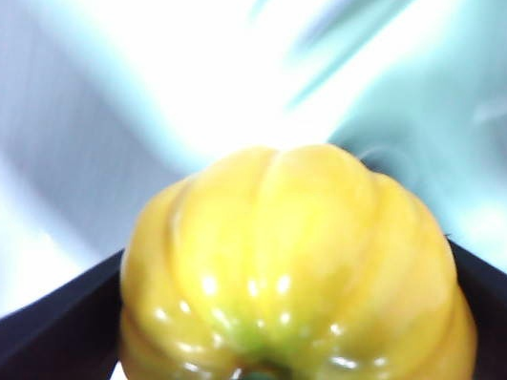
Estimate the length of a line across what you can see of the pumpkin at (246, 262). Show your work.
Physical size ~ 7.3 cm
Edge pixels: (123, 262), (454, 262)
Apparent size = 454 - 123 = 331 px
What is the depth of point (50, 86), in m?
0.277
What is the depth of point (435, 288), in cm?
8.6
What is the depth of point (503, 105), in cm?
19.1
